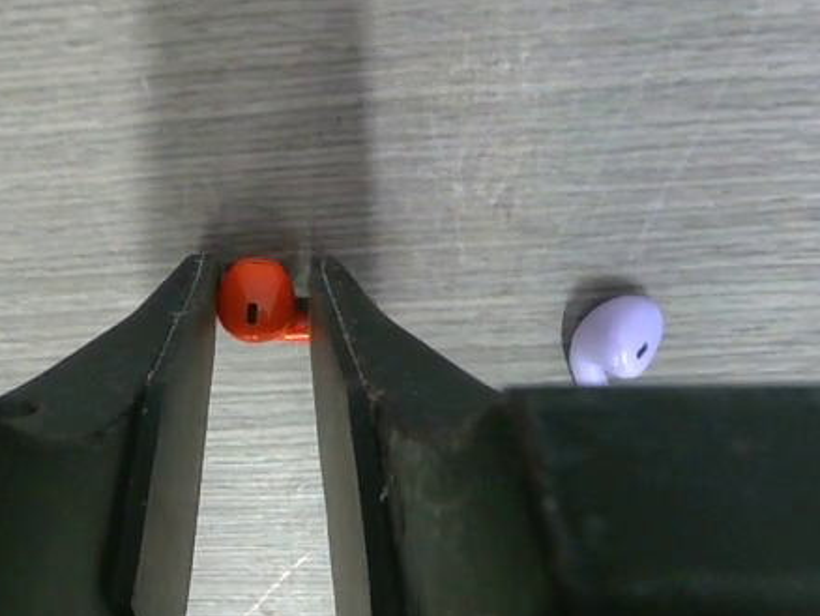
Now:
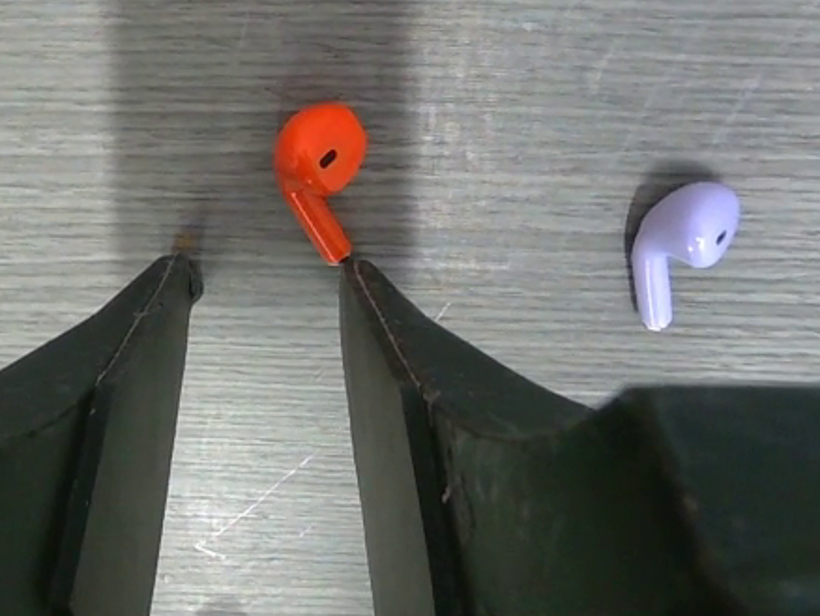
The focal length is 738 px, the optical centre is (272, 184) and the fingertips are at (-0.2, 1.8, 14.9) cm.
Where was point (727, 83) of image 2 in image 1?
[633, 207]
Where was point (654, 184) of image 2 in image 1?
[582, 298]
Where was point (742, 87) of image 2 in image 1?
[648, 208]
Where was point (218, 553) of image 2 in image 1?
out of view
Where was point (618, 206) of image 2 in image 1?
[551, 321]
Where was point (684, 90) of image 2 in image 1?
[594, 216]
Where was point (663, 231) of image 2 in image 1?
[592, 343]
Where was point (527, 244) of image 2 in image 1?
[472, 359]
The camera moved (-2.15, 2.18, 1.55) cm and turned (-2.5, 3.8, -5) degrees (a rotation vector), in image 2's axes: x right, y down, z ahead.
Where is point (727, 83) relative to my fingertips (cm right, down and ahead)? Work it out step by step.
Match in image 1: (633, 207)
Lens distortion: small
Without the rotation = (633, 207) rotated by (2.5, -3.8, 5) degrees = (572, 203)
Parallax in x = 572 - 727 = -155 px
Pixels from centre = 572 - 272 = 300 px
Depth = (focal length * move right - pixels from centre * move ahead) / parallax = (738 * (-2.15) - 300 * 1.55) / (-155) = (-1586.7 - 465) / (-155) = -2051.7 / (-155) = 13.2 cm
Right of the camera = (x - centre x) * depth / focal length = (727 - 272) * 13.2 / 738 = 8.1 cm
Down from the camera = (y - centre y) * depth / focal length = (83 - 184) * 13.2 / 738 = -1.8 cm
Offset = (right, down, depth) - fingertips = (8.1, -1.8, 13.2) - (-0.2, 1.8, 14.9) = (8.3, -3.6, -1.7) cm
Between the fingers? no
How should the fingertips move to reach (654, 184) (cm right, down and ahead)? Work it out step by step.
Match in image 1: (582, 298)
Lens distortion: small
Without the rotation = (582, 298) rotated by (2.5, -3.8, 5) degrees = (515, 286)
Parallax in x = 515 - 654 = -139 px
Pixels from centre = 515 - 272 = 243 px
Depth = (focal length * move right - pixels from centre * move ahead) / parallax = (738 * (-2.15) - 243 * 1.55) / (-139) = (-1586.7 - 376.65) / (-139) = -1963.35 / (-139) = 14.1 cm
Right of the camera = (x - centre x) * depth / focal length = (654 - 272) * 14.1 / 738 = 7.3 cm
Down from the camera = (y - centre y) * depth / focal length = (184 - 184) * 14.1 / 738 = 0.0 cm
Offset = (right, down, depth) - fingertips = (7.3, 0.0, 14.1) - (-0.2, 1.8, 14.9) = (7.5, -1.8, -0.8) cm
Between the fingers? no
